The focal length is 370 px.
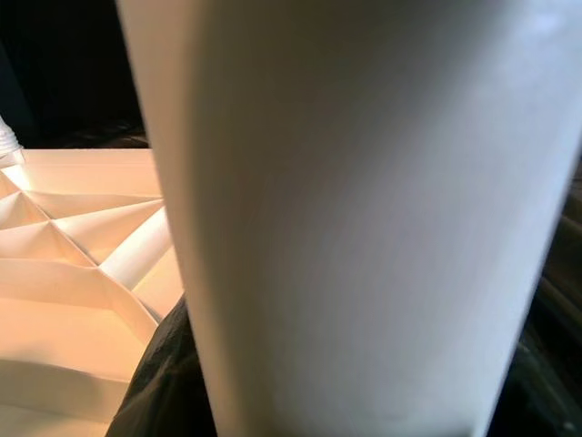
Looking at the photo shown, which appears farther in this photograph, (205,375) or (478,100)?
(205,375)

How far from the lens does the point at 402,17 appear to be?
0.037 m

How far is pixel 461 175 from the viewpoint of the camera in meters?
0.043

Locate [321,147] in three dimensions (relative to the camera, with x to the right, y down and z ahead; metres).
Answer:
(0.003, -0.007, 0.041)

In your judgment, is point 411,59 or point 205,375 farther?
point 205,375

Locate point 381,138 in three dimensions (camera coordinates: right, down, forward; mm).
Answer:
(10, -8, 41)

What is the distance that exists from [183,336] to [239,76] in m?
0.046

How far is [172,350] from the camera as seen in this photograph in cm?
6.3

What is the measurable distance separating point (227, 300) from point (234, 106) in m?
0.027

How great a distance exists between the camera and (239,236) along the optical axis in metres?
0.048

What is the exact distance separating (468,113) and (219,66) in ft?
0.093

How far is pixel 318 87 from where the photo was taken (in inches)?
1.55

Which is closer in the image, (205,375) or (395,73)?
(395,73)

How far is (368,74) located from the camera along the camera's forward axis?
3.9 centimetres

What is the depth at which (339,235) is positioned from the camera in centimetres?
4.5

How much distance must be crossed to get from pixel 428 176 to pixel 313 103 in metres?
0.016

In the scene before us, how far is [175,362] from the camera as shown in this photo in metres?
0.061

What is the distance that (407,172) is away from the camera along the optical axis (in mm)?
42

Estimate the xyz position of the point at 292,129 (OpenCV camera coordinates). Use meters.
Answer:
(0.000, -0.009, 0.041)
